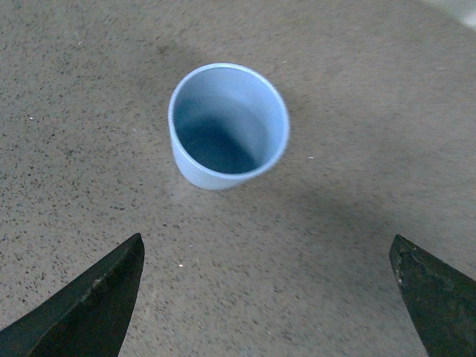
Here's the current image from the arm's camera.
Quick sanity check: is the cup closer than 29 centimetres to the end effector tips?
yes

